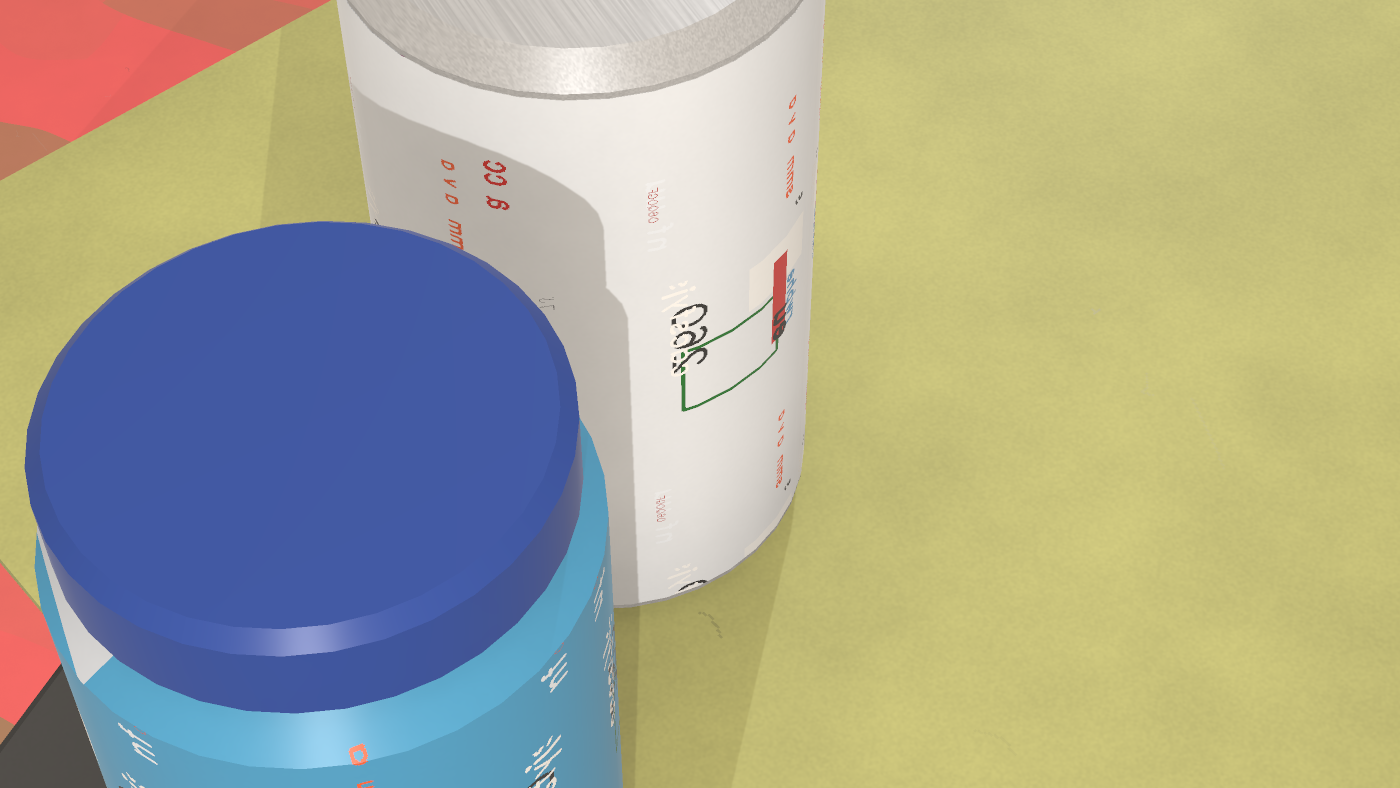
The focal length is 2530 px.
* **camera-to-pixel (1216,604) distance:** 0.408 metres
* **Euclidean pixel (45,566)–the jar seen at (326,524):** 0.040 metres
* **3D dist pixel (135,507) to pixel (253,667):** 0.022 metres
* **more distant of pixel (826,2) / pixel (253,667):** pixel (826,2)
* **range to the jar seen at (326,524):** 0.266 metres
